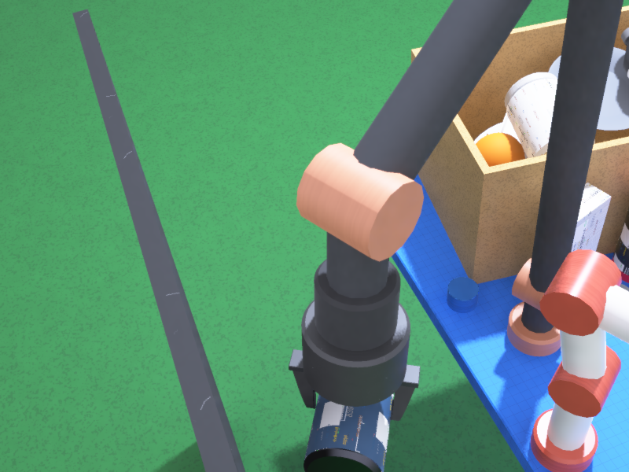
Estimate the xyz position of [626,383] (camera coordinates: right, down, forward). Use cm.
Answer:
(40.4, 19.1, 95.0)

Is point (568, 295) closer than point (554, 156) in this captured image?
Yes

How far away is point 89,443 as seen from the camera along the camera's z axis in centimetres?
170.1

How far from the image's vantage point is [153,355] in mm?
1855

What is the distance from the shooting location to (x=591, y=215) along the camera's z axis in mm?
937

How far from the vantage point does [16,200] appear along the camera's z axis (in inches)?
90.91

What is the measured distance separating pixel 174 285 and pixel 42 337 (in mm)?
1467

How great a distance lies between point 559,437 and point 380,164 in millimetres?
530

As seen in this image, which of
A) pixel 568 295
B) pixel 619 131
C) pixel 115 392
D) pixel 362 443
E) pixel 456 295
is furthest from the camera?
pixel 115 392

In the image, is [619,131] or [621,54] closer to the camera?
[621,54]

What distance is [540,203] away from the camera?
2.679 feet

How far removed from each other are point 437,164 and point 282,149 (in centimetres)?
129.2

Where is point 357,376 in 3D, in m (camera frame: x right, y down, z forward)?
(0.032, 0.104, 0.542)

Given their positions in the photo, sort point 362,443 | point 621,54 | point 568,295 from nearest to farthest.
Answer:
point 362,443 → point 568,295 → point 621,54

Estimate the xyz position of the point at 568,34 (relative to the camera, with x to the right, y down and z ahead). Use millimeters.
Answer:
(222, -177, 643)

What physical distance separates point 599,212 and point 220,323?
1167 millimetres

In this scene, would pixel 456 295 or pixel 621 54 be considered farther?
pixel 621 54

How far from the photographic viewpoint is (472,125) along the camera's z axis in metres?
1.250

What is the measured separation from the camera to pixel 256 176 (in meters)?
2.289

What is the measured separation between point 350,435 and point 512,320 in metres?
0.469

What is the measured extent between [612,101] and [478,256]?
32.9cm

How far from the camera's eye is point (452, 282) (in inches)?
41.40

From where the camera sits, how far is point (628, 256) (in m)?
1.030
